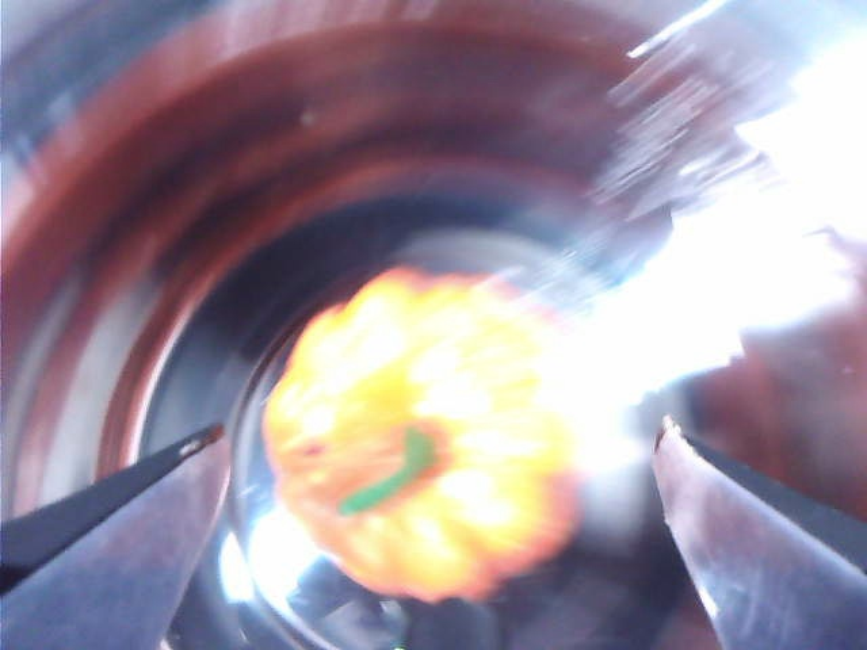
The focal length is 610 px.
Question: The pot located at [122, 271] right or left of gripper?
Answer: left

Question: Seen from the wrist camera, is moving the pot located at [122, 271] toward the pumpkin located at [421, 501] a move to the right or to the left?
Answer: right

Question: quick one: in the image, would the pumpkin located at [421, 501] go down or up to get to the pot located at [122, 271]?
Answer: up

